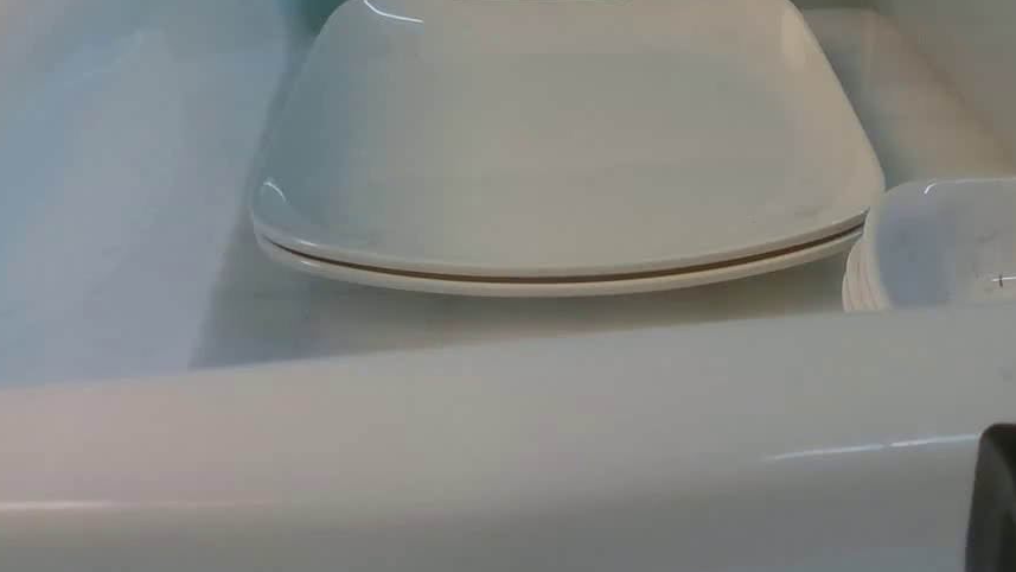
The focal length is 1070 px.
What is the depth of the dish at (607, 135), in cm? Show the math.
Physical size ≈ 24.1 cm
Edge pixels: (269, 139), (862, 131)
Apparent size = √((862 - 269)² + (139 - 131)²) = 593 px
Distance from the camera = focal length · physical size / apparent size = 1070 · 24.1 / 593 = 43.5 cm
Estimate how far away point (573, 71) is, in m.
0.508
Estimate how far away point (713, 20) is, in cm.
55.2
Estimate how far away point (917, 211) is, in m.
0.354
